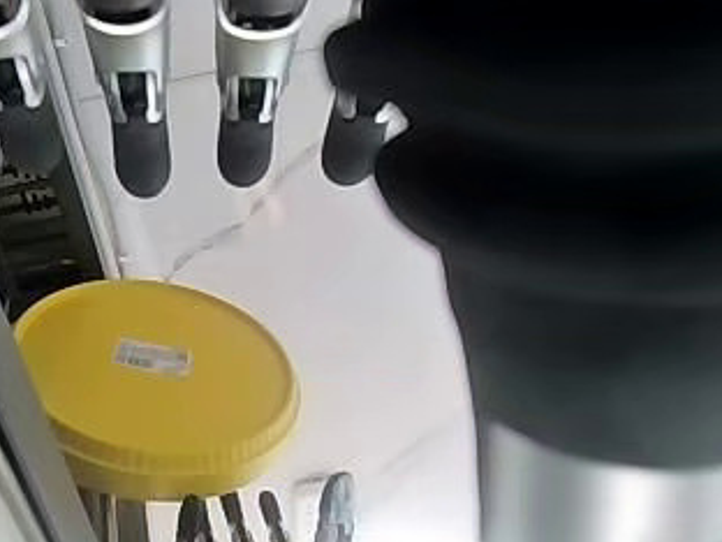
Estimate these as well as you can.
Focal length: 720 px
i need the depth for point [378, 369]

87.7 cm

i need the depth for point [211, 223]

72.1 cm

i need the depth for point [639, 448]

7.1 cm

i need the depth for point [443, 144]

6.4 cm

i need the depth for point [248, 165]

17.4 cm

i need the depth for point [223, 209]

71.8 cm

